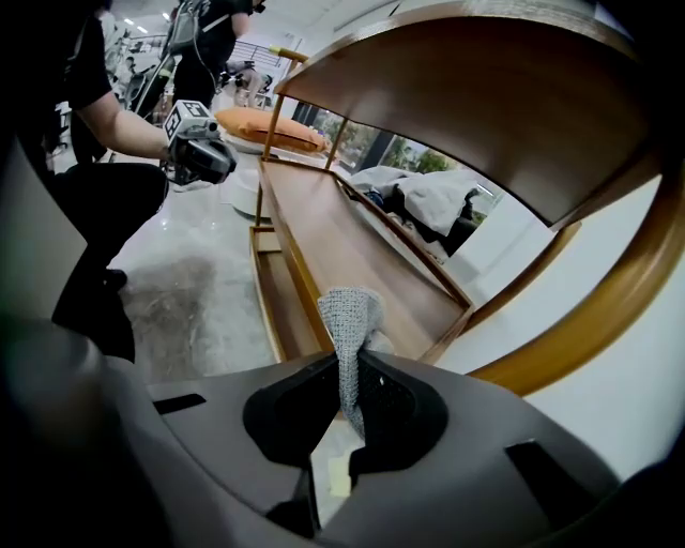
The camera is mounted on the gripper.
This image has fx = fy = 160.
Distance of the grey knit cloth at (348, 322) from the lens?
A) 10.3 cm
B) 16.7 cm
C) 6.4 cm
A
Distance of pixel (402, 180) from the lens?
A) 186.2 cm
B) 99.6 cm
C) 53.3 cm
C
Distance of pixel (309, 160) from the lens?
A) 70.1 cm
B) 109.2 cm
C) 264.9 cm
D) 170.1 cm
A
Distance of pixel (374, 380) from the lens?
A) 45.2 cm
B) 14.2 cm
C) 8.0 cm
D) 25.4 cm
C
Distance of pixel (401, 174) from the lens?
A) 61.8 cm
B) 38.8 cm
A
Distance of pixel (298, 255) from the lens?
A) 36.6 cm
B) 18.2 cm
B
